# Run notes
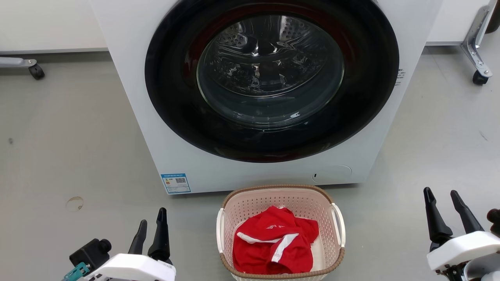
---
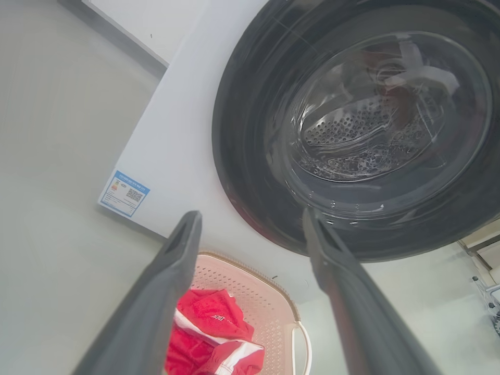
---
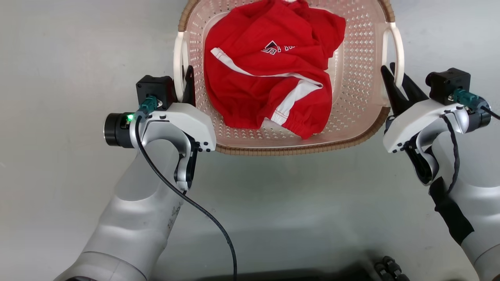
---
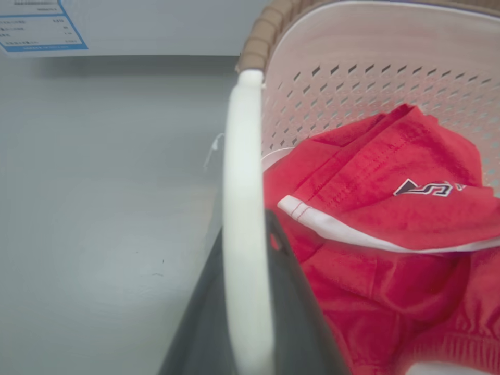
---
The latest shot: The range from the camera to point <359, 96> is 18 centimetres.
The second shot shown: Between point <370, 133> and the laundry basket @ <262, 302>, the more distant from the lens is the laundry basket @ <262, 302>.
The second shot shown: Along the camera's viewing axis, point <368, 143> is 41 centimetres out.
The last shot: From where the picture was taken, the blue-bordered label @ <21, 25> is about 19 centimetres away.
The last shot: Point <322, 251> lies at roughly 17 centimetres from the camera.
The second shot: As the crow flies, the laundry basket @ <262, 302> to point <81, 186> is 49 centimetres.
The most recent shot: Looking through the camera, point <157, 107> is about 26 centimetres away.
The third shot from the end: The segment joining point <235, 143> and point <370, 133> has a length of 22 centimetres.
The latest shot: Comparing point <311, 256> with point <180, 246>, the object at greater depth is point <180, 246>.
